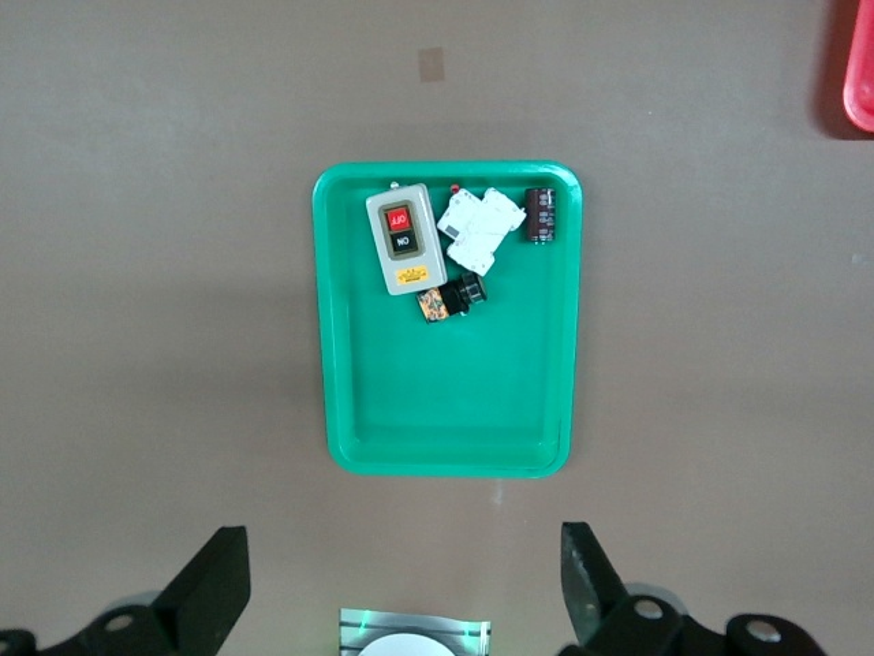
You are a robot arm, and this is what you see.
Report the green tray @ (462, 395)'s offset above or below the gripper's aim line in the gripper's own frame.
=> 1.7 in down.
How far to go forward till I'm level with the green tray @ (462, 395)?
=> 16.6 in.
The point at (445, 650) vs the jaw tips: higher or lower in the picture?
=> Lower.
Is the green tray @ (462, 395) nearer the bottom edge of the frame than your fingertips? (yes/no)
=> No.
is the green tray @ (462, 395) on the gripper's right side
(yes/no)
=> Yes.
